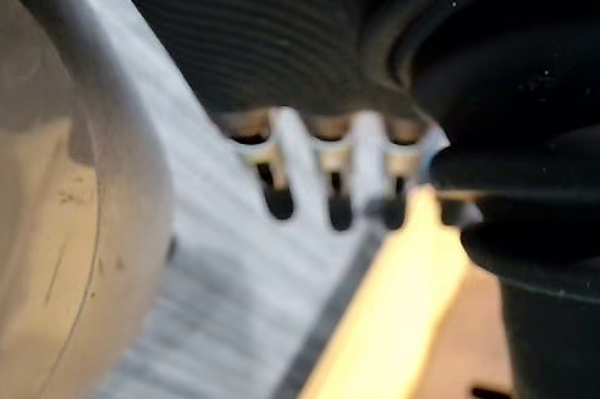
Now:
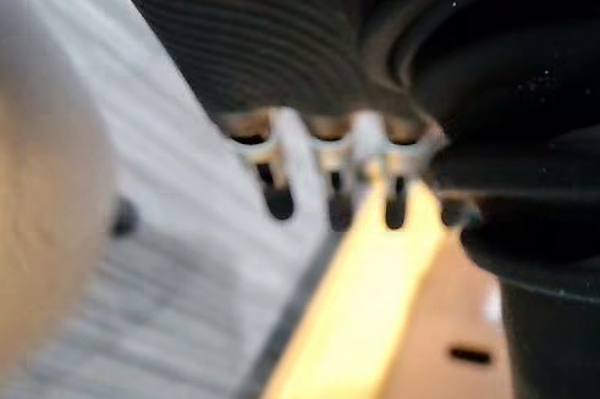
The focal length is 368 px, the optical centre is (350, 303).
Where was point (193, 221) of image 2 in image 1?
[226, 250]
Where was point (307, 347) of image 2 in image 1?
[331, 378]
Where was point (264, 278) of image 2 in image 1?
[289, 307]
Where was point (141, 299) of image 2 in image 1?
[173, 324]
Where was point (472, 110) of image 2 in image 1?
on the gripper
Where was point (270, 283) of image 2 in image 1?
[295, 310]
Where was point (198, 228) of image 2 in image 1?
[230, 257]
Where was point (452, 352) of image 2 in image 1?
[473, 391]
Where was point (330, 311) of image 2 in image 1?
[355, 344]
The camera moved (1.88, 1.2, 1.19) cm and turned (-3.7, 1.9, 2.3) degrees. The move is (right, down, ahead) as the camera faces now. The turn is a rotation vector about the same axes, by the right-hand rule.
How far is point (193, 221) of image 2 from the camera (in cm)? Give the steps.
Match in image 1: (226, 250)
Lens distortion: small
Without the rotation = (226, 250) rotated by (3.7, -1.9, -2.3) degrees = (208, 230)
Parallax in x = 208 - 193 = 15 px
Pixels from centre = 208 - 350 = -142 px
Depth = (focal length * move right - pixels from centre * move ahead) / parallax = (368 * 1.88 - (-142) * 1.19) / 15 = (691.84 - (-168.98)) / 15 = 860.82 / 15 = 57.4 cm
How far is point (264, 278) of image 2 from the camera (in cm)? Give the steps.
Match in image 1: (289, 307)
Lens distortion: small
Without the rotation = (289, 307) rotated by (3.7, -1.9, -2.3) degrees = (276, 286)
Parallax in x = 276 - 264 = 12 px
Pixels from centre = 276 - 350 = -74 px
Depth = (focal length * move right - pixels from centre * move ahead) / parallax = (368 * 1.88 - (-74) * 1.19) / 12 = (691.84 - (-88.06)) / 12 = 779.9 / 12 = 65.0 cm
